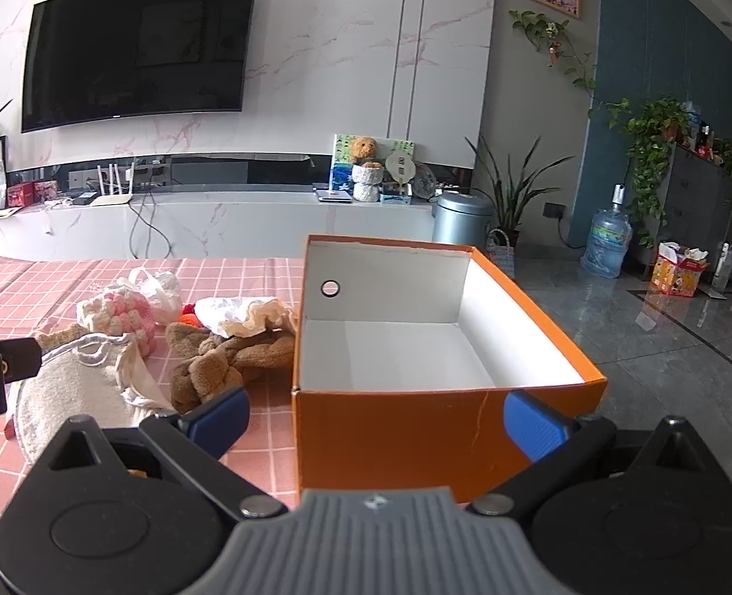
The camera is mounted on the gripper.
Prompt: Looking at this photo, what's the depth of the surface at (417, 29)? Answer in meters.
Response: 1.595

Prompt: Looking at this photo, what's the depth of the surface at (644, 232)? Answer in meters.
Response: 2.116

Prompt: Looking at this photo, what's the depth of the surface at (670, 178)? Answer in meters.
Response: 1.868

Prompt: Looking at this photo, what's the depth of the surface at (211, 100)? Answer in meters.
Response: 1.476

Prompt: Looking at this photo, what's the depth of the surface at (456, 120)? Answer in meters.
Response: 1.832

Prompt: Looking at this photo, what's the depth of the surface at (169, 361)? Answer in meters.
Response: 0.398

